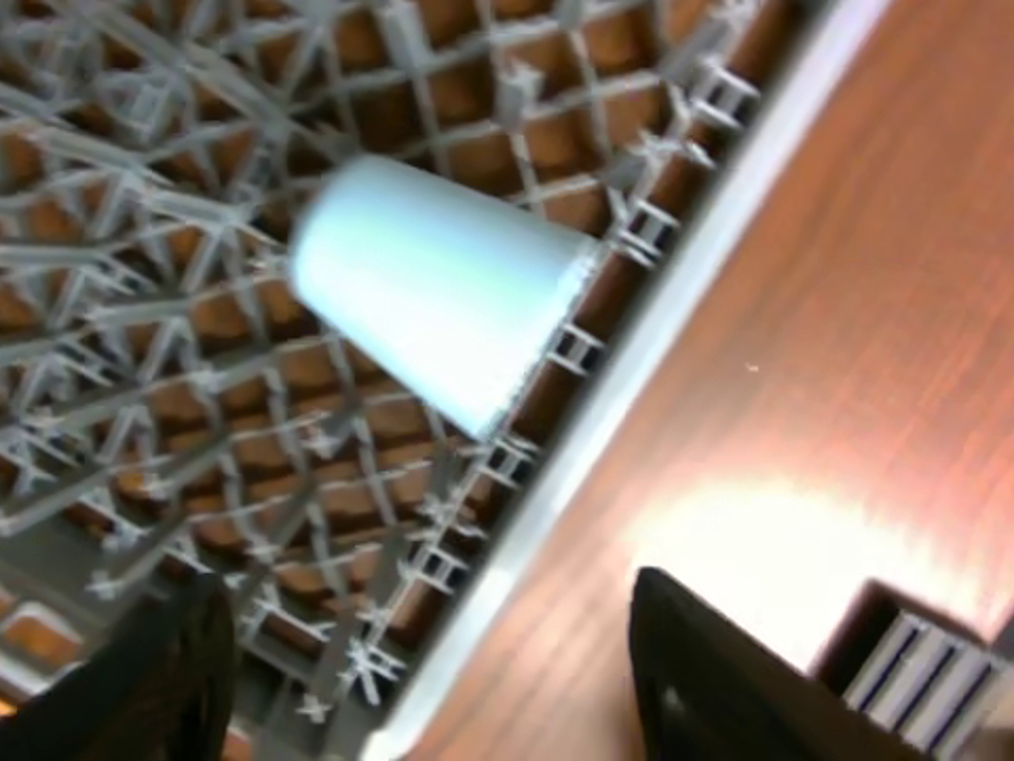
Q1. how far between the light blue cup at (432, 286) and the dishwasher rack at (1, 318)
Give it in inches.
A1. Approximately 11.4 in.

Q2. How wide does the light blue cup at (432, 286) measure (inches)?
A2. Approximately 3.4 in.

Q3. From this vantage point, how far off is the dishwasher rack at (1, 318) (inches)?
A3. Approximately 14.8 in.

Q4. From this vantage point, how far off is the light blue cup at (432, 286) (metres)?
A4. Approximately 0.206 m.

